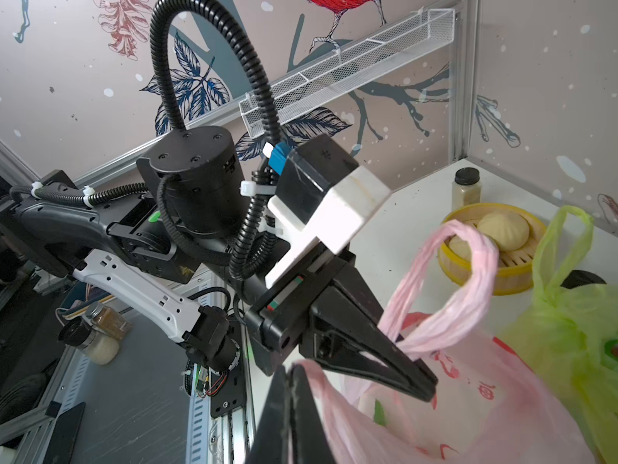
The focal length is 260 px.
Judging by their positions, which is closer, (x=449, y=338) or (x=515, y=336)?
(x=449, y=338)

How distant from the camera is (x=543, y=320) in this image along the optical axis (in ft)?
0.955

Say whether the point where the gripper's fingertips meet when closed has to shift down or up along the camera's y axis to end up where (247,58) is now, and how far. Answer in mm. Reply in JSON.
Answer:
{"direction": "up", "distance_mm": 130}

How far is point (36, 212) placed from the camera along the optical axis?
276 millimetres

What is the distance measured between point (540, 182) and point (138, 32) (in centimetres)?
90.6

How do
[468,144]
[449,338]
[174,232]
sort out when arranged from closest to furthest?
[449,338] < [174,232] < [468,144]

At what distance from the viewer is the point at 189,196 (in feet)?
0.565

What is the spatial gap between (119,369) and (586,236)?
3.010ft

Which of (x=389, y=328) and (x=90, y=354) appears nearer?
(x=389, y=328)

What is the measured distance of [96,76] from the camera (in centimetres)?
47.7

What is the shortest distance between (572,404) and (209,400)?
52.5 cm

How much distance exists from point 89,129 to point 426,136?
85.1 cm

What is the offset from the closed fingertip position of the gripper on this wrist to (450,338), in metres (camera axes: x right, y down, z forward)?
(0.080, 0.002, 0.048)

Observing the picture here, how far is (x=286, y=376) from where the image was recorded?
0.290 feet

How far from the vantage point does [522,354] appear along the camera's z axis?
293mm

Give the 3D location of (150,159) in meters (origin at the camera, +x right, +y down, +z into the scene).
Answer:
(-0.109, -0.046, 0.168)

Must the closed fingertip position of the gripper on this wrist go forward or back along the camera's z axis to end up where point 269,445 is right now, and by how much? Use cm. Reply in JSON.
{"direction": "back", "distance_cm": 3.2}

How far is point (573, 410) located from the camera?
0.245 meters

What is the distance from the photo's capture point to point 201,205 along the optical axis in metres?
0.177

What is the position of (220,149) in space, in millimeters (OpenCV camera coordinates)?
(-60, -52, 169)

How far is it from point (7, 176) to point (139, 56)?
36.6cm

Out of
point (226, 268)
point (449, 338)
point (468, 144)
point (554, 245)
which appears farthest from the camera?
point (468, 144)

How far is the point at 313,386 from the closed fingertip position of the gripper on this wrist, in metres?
0.043

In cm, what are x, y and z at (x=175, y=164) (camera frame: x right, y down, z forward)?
(-8.7, -4.1, 16.2)

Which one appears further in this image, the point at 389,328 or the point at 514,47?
the point at 514,47

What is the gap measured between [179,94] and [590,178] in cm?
84.4

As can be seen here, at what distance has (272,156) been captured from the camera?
0.127 m
